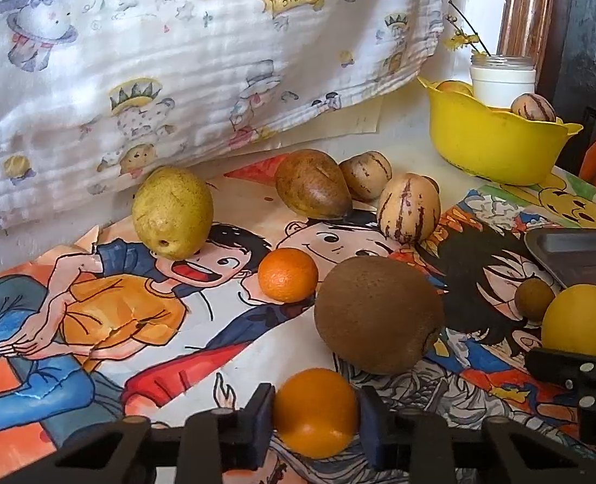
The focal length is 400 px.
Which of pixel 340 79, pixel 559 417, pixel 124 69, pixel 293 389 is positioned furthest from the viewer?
pixel 340 79

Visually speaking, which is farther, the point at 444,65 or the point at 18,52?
the point at 444,65

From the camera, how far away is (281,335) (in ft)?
0.651

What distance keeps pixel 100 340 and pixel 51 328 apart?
0.032 m

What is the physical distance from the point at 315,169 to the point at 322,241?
5.4 cm

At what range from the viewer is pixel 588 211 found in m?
0.438

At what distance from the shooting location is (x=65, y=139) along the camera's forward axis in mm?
191

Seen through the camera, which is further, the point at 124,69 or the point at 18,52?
the point at 124,69

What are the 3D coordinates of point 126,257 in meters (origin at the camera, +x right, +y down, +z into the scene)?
(-0.116, 0.008, 0.254)

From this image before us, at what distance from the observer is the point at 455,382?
181 mm

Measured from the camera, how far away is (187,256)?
0.817 ft

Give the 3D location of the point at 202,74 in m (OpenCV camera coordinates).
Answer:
(-0.063, -0.112, 0.245)

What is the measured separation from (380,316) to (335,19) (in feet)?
0.998

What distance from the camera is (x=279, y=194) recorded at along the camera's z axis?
32.0 cm

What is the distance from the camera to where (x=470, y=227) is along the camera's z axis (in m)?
0.340

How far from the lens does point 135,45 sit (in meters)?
0.196

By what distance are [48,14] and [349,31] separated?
288mm

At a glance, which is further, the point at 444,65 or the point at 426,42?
the point at 444,65

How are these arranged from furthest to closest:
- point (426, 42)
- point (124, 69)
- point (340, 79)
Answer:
point (426, 42) > point (340, 79) > point (124, 69)

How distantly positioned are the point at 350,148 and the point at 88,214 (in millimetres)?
302

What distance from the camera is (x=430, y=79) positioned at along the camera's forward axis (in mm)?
524

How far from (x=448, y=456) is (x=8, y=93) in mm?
233

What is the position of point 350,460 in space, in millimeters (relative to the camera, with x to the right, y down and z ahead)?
(20, 86, 141)
